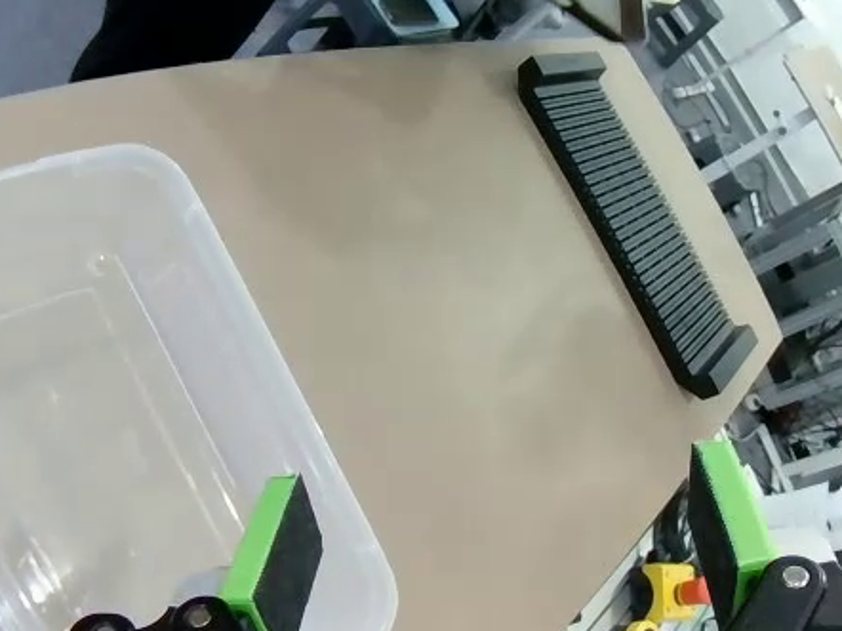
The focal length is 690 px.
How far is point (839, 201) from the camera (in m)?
2.326
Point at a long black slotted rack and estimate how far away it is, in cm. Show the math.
Position in the image: (635, 212)
Edge pixels: (548, 55), (728, 383)
Apparent size = √((728 − 548)² + (383 − 55)²) = 374 px
True size ≈ 48.1 cm
Distance from the camera = focal length × true size ÷ apparent size = 690 × 48.1 ÷ 374 = 88.7 cm
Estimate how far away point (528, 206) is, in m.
0.775
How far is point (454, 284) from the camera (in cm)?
65.3
